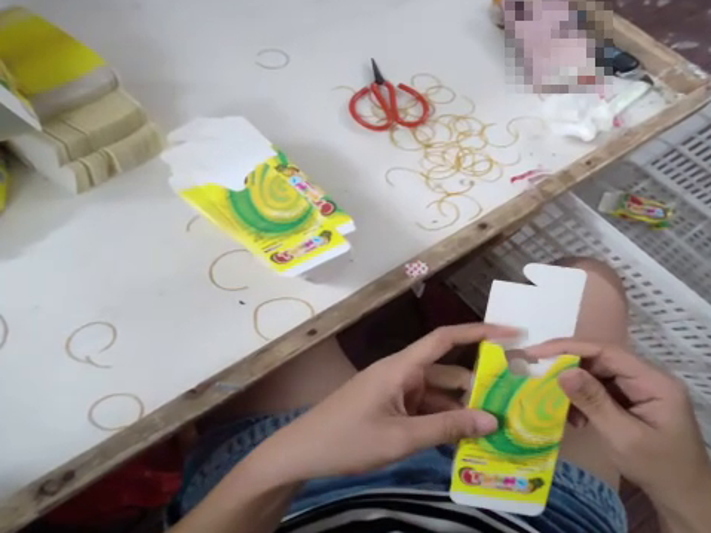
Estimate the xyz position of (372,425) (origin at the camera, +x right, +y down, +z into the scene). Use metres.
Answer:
(0.011, 0.109, 0.255)

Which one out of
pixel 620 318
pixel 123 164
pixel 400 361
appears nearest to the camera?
pixel 400 361

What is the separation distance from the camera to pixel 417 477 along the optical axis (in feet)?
1.272

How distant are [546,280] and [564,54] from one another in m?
0.407

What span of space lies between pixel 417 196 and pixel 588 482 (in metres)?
0.346

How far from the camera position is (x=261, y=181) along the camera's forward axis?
359 millimetres

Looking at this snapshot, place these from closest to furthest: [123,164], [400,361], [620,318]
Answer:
[400,361]
[123,164]
[620,318]

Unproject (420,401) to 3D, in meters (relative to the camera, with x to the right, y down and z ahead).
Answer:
(0.041, 0.108, 0.294)

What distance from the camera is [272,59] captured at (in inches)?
18.97

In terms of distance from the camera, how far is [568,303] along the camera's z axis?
28.2 centimetres

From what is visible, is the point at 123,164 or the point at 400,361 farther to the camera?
the point at 123,164

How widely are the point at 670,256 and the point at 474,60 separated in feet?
1.890

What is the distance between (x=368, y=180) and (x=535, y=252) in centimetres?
33.0

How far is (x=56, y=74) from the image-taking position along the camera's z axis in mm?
386

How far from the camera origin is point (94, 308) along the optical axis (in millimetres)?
392

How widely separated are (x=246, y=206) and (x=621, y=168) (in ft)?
2.624

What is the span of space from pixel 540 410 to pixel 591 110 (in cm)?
39.1

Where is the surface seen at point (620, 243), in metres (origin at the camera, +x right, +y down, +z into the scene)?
(0.282, -0.032, 0.480)

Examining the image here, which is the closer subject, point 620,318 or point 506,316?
point 506,316

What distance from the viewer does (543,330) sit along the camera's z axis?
28.5cm

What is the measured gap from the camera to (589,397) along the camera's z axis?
254 mm

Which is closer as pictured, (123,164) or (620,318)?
(123,164)

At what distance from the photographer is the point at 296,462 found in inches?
10.04
